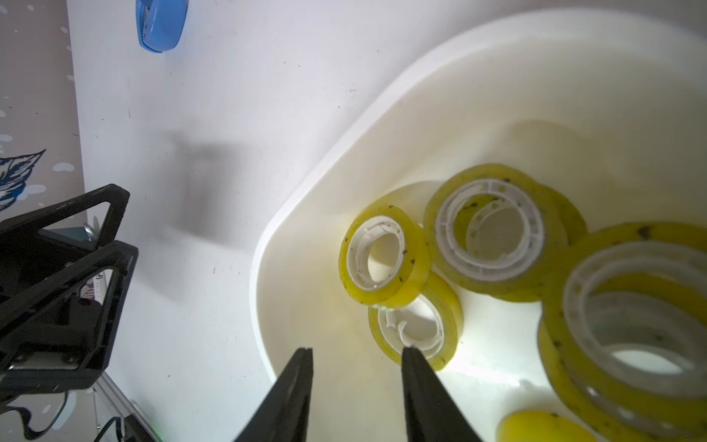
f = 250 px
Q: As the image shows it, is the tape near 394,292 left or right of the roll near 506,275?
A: left
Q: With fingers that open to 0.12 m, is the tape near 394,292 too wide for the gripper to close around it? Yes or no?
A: no
